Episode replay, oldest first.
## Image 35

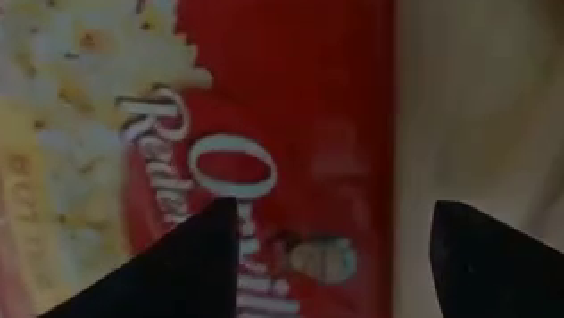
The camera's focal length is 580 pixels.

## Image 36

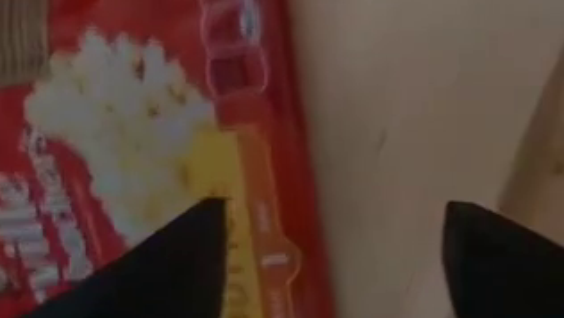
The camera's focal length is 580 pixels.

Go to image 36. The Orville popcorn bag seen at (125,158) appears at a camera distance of 149 mm.
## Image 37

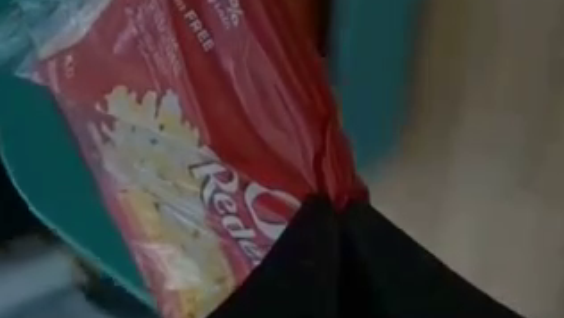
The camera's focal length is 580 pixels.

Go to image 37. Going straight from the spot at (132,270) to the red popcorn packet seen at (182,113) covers 118 mm.
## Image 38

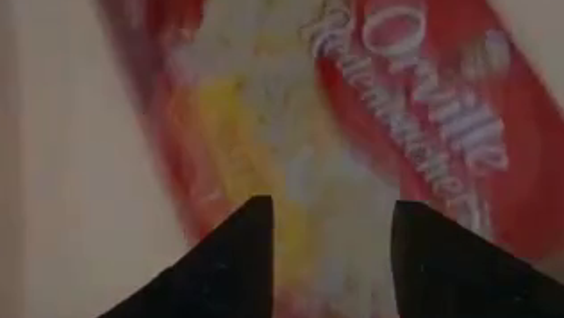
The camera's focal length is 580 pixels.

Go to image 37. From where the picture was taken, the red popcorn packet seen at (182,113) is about 129 mm away.
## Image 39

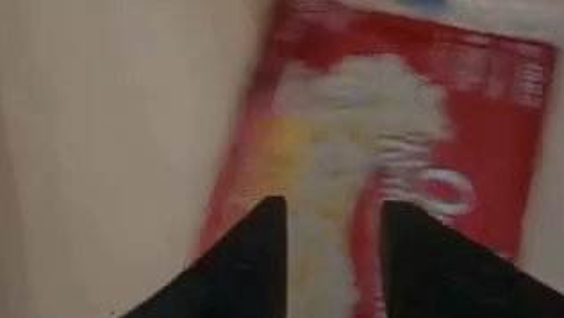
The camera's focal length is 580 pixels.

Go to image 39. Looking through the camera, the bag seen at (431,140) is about 204 mm away.
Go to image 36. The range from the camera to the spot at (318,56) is 138 mm.
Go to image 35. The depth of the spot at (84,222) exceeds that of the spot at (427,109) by 25 mm.
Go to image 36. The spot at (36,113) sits 153 mm from the camera.
